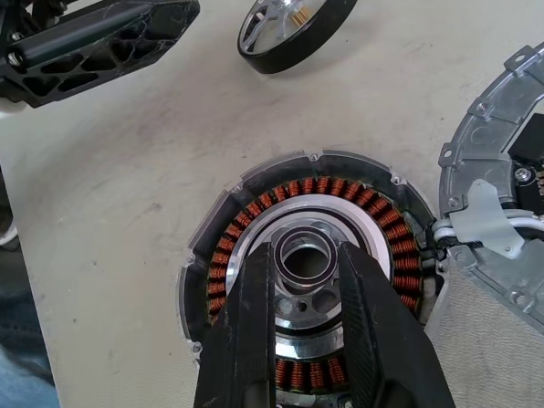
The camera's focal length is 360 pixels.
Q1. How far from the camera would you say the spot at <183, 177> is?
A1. 0.212 meters

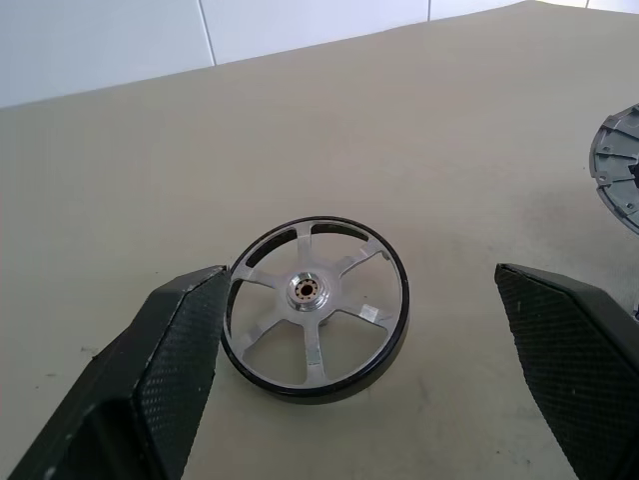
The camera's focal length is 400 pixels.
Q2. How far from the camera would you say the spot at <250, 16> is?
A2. 0.537 meters

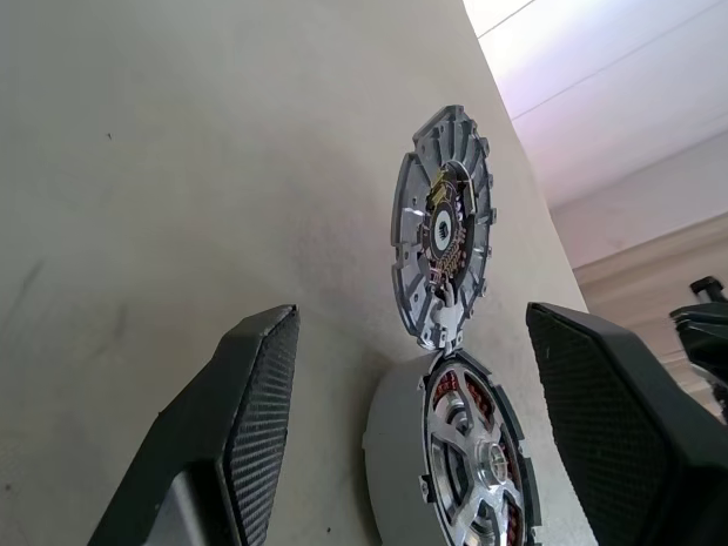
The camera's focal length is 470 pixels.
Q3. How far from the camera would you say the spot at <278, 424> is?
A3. 0.089 meters

